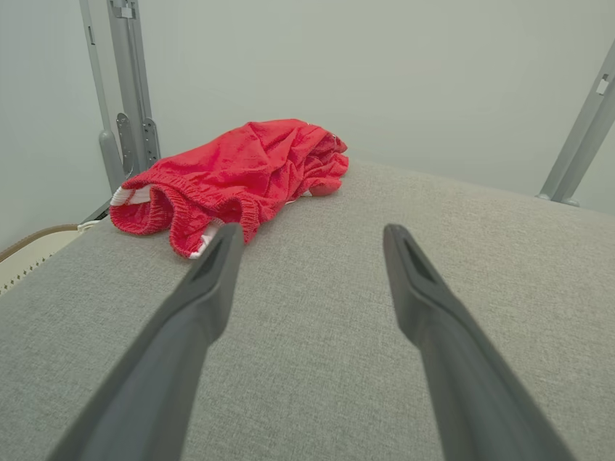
Which of point [242, 52] and point [613, 426] is at the greater distance from the camera?
=> point [242, 52]
farther from camera: point [351, 125] than point [36, 218]? Return a boolean.
=> true
Estimate, in the real 3D scene, the distance from point [613, 426] to point [242, 52]. Give it in meters.
=> 0.792 m
